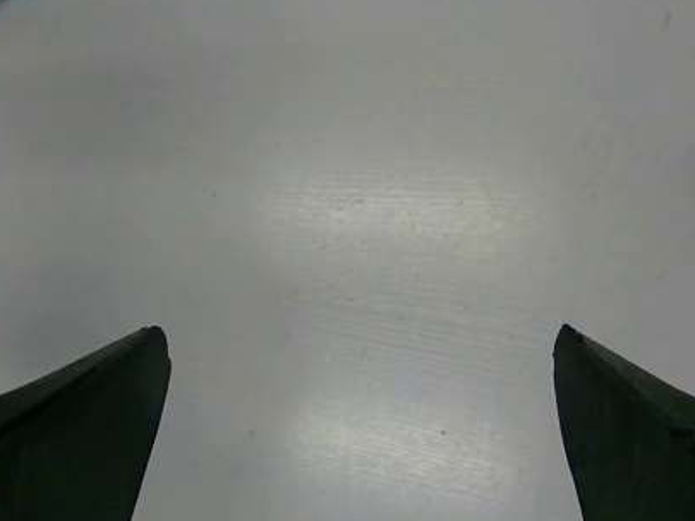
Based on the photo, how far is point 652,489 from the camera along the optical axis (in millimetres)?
92

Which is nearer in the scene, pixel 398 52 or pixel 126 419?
pixel 126 419

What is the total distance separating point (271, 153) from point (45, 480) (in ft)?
1.375

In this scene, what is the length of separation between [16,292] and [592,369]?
603 mm

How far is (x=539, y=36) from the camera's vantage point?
0.419 meters

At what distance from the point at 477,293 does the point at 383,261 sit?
0.227 feet

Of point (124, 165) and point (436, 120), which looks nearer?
point (436, 120)

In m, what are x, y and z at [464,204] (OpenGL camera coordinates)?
(0.076, 0.036, -0.434)

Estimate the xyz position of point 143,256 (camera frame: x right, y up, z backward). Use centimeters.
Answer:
(-16.4, 0.3, -55.2)

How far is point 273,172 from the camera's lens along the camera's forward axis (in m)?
0.501

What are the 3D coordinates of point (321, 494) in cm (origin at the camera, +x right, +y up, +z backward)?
(-1.7, -16.2, -46.6)

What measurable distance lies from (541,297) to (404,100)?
0.532 ft

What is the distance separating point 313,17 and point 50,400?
44.1 centimetres

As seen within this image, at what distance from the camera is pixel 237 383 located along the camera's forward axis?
19.80 inches

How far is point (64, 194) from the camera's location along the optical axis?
23.51 inches

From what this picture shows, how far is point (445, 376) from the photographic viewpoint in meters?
0.432

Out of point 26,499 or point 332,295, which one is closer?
point 26,499

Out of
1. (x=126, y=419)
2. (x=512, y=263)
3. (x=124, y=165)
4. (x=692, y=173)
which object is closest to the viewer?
(x=126, y=419)

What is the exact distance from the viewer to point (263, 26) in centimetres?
51.5

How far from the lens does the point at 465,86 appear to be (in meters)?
0.439

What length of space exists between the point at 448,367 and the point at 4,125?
478 mm

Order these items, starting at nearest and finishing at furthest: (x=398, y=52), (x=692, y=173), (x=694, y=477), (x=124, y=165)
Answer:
(x=694, y=477) < (x=692, y=173) < (x=398, y=52) < (x=124, y=165)

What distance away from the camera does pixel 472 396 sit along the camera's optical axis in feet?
1.389
